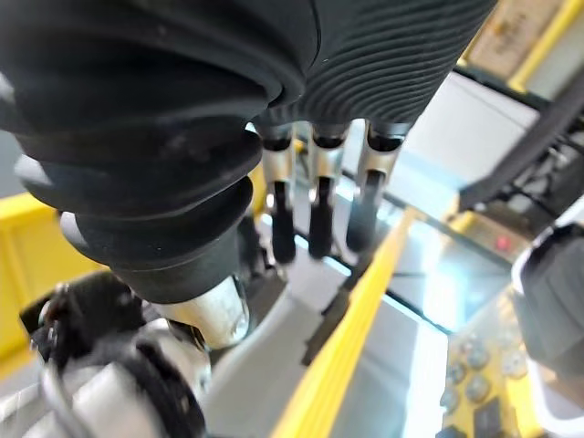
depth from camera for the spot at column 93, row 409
15.3cm

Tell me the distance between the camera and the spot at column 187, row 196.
6.5cm

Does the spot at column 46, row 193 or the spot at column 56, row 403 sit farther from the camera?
the spot at column 56, row 403

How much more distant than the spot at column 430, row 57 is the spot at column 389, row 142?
4.1cm

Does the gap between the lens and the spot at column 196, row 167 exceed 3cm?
yes

